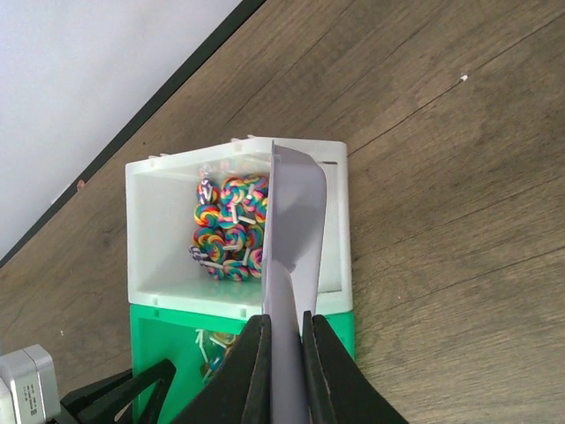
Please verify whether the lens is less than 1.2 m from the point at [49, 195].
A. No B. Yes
B. Yes
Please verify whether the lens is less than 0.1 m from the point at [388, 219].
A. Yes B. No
B. No
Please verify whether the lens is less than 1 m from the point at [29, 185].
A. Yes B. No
A. Yes
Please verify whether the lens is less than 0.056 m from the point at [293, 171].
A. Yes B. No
B. No
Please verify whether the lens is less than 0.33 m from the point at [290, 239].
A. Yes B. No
A. Yes
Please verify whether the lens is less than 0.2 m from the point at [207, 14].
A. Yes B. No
B. No
